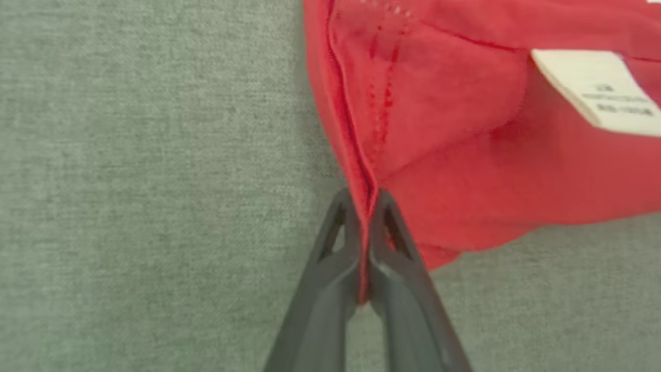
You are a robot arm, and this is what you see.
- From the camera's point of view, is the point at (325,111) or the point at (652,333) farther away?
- the point at (652,333)
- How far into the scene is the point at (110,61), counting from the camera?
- approximately 10.6 centimeters
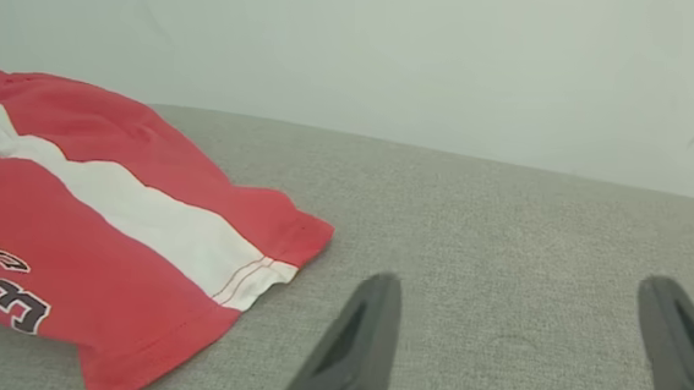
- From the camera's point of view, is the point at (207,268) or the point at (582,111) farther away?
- the point at (582,111)
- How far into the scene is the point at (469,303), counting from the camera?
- approximately 28.4 centimeters
